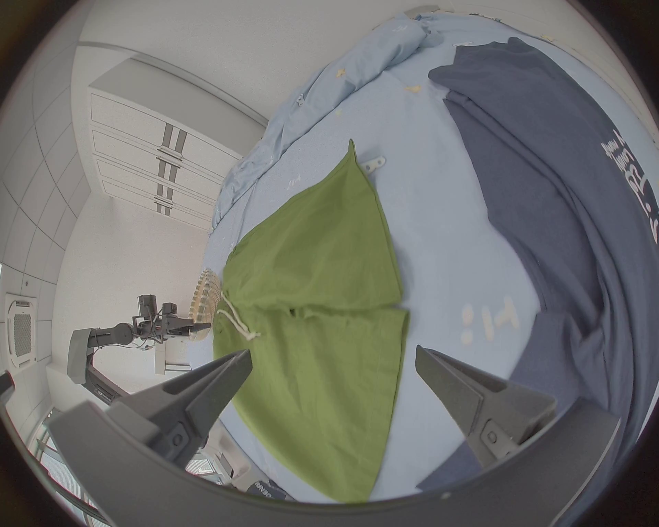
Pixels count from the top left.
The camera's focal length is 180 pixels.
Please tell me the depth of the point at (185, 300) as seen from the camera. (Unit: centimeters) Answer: 250.0 cm
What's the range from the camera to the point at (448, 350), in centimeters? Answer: 12.6 cm
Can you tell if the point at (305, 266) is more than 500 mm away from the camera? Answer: no
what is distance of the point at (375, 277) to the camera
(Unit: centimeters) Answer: 17.3 cm
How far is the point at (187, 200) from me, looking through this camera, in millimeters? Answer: 1545 mm
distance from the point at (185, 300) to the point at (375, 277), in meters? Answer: 3.477 m
